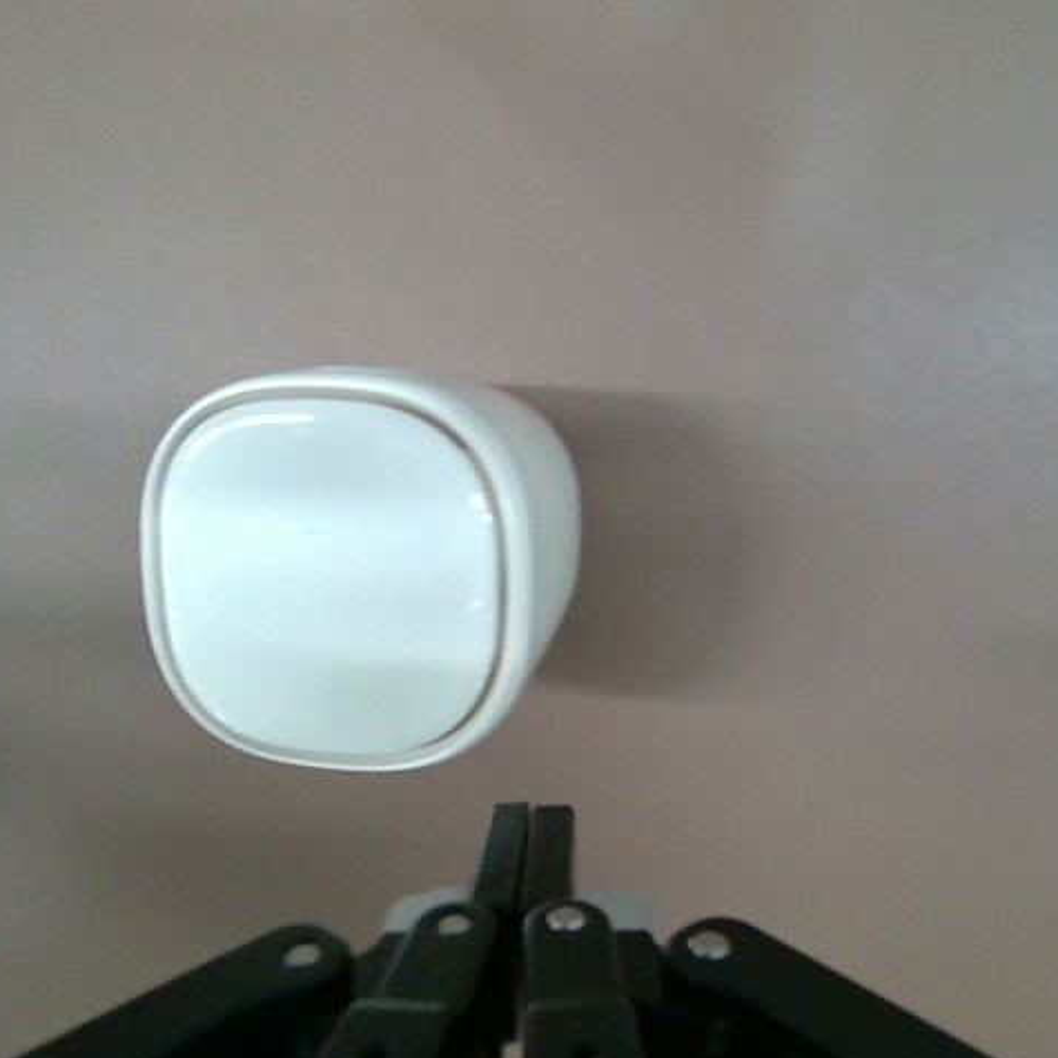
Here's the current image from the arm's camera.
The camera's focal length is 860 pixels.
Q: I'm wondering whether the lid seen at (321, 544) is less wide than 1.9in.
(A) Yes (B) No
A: (B)
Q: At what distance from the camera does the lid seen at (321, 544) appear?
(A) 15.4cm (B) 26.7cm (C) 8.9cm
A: (B)
